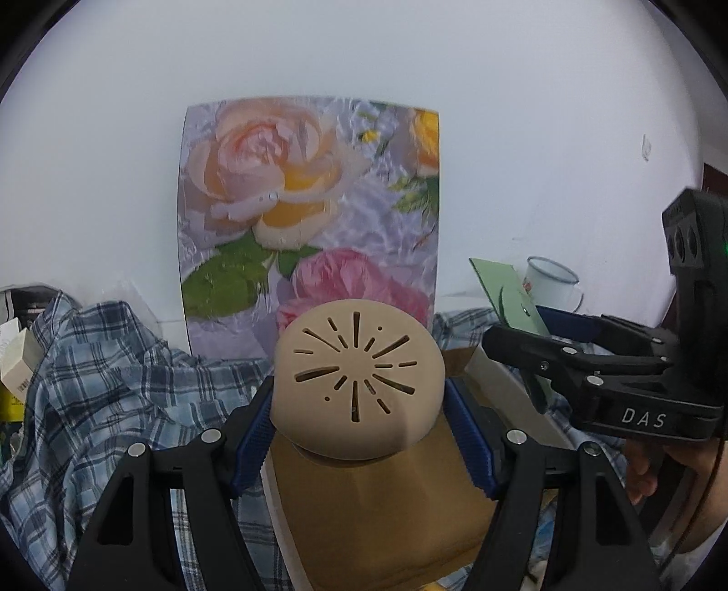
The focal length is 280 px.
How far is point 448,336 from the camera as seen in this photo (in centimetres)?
35.9

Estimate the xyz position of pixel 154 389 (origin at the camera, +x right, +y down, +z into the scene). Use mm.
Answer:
(-186, 74, 189)

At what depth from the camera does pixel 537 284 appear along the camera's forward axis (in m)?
0.406

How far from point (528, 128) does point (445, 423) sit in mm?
504

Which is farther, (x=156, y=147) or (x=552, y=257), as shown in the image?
(x=552, y=257)

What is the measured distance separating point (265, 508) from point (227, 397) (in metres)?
0.117

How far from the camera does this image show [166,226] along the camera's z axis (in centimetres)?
28.5

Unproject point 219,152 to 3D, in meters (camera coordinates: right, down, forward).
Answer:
(-0.152, -0.163, 0.233)

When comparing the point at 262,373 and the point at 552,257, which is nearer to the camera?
the point at 262,373

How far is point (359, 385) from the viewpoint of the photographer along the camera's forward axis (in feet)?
0.341

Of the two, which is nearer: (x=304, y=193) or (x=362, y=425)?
(x=362, y=425)

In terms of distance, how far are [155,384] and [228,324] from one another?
110mm

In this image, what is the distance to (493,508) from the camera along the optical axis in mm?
168

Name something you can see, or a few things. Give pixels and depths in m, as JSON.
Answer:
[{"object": "brown-lined box", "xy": [387, 514], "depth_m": 0.168}, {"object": "floral panel", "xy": [310, 227], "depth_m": 0.280}]

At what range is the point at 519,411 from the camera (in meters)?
0.239

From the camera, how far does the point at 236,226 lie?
0.853 feet

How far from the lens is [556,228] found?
0.503m

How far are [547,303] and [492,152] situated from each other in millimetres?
269
